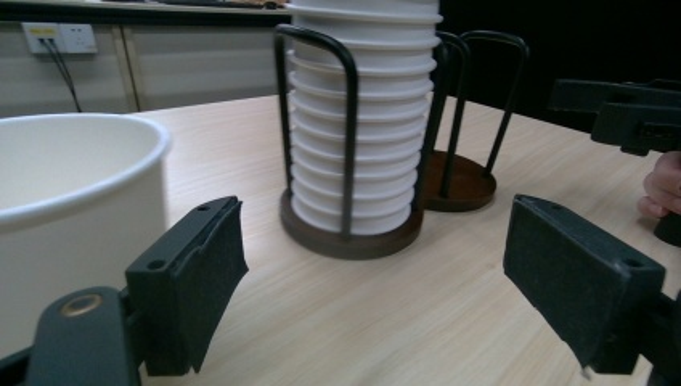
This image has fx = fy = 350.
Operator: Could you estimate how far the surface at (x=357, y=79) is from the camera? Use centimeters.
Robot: 16.8cm or so.
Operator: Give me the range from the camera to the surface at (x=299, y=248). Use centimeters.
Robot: It's 23.3cm away.
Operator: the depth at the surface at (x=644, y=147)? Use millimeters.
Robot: It's roughly 204mm from the lens.
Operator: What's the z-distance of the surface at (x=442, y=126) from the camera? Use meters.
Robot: Estimated at 0.478m.
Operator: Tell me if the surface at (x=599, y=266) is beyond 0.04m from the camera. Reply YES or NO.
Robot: YES.
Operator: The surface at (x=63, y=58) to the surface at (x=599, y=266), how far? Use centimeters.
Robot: Around 154.1cm.
